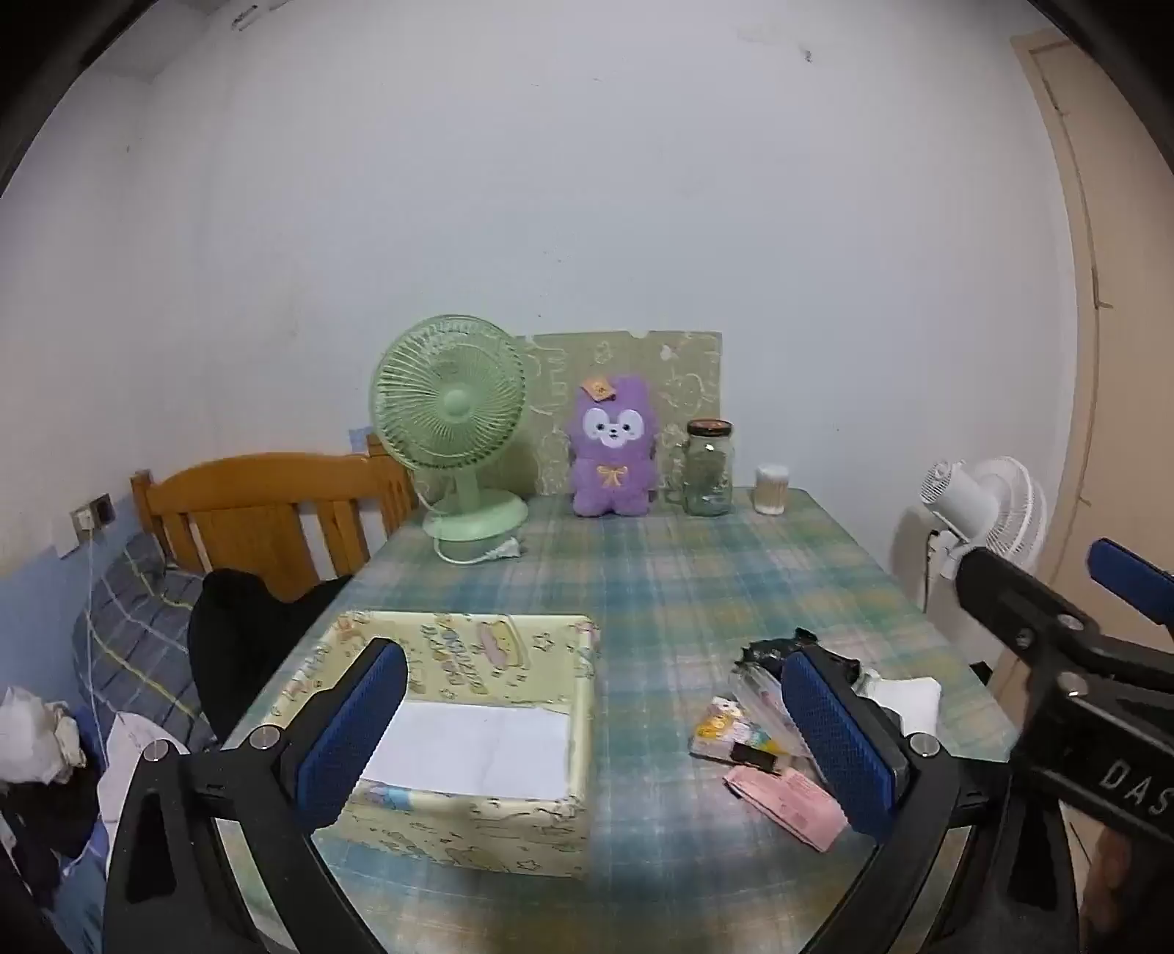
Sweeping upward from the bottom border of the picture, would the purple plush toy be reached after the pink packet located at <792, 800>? yes
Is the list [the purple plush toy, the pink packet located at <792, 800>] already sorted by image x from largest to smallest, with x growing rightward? no
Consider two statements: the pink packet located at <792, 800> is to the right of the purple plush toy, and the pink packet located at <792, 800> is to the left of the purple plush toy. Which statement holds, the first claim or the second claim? the first claim
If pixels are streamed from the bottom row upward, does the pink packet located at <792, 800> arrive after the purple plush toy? no
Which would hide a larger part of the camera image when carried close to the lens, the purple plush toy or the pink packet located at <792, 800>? the purple plush toy
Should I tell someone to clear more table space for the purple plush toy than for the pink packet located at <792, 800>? yes
